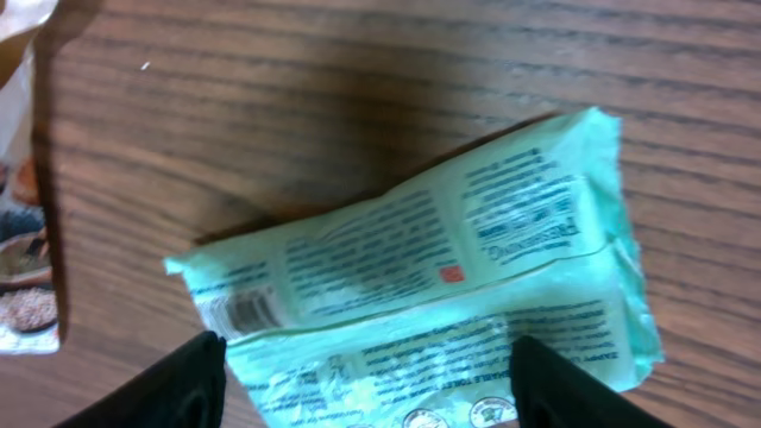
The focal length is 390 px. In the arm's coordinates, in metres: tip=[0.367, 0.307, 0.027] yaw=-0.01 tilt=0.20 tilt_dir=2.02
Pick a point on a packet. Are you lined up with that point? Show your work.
Packet: at (371, 302)
Going straight down, the gripper lands at: (378, 339)
Offset right in the image ≈ -0.002 m
Offset up in the image ≈ 0.011 m
Image right, in the arm's axes = (cos(yaw), sin(yaw)) = (cos(-0.01), sin(-0.01)) = (1.000, -0.010)
Image up, in the arm's axes = (-sin(yaw), cos(yaw)) = (0.010, 1.000)
Move = offset right × image right + offset up × image up = -0.002 × (1.000, -0.010) + 0.011 × (0.010, 1.000) = (-0.002, 0.011) m
Target = tip + move = (0.367, 0.307) + (-0.002, 0.011) = (0.365, 0.318) m
Distance to move = √((-0.002)² + 0.011²) = 0.011 m
Lined up (within 0.02 m)? 0.011 < 0.02, so yes
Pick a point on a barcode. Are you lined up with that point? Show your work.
Barcode: at (239, 315)
Going straight down, the gripper lands at: (378, 339)
Offset right in the image ≈ -0.038 m
Offset up in the image ≈ 0.005 m
Image right, in the arm's axes = (cos(yaw), sin(yaw)) = (cos(-0.01), sin(-0.01)) = (1.000, -0.010)
Image up, in the arm's axes = (-sin(yaw), cos(yaw)) = (0.010, 1.000)
Move = offset right × image right + offset up × image up = -0.038 × (1.000, -0.010) + 0.005 × (0.010, 1.000) = (-0.038, 0.005) m
Target = tip + move = (0.367, 0.307) + (-0.038, 0.005) = (0.329, 0.312) m
Distance to move = √((-0.038)² + 0.005²) = 0.038 m
Lined up (within 0.02 m)? 0.038 ≥ 0.02, so no
